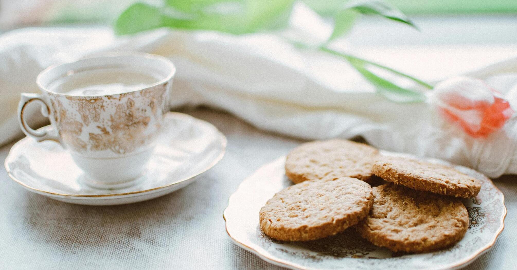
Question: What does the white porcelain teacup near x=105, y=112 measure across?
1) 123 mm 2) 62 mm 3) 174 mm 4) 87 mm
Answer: 4)

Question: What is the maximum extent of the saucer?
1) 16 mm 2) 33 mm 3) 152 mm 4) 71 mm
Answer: 3)

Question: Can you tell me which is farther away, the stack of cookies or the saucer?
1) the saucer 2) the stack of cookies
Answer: 1)

